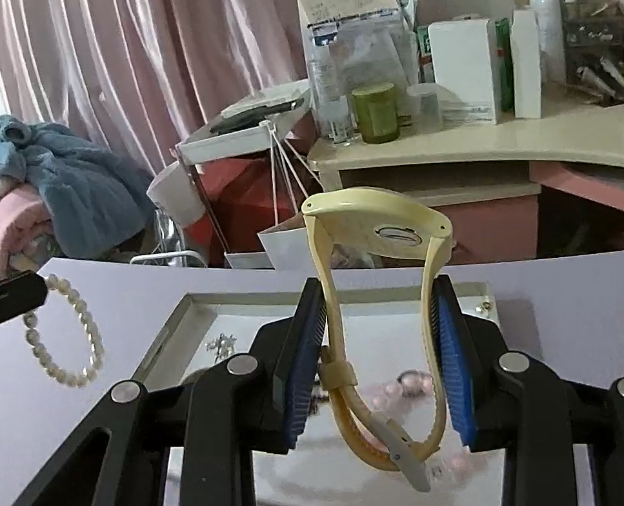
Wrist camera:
- Has point x=440, y=69 got more than 40 centimeters of space between it and the camera? True or false?
- True.
- Of point x=367, y=15 and point x=217, y=419, is the latter farther from the camera? True or false?
- False.
- Say the depth of point x=423, y=95. A rough figure will do. Tell me briefly.
- Looking through the camera, point x=423, y=95 is about 65 centimeters away.
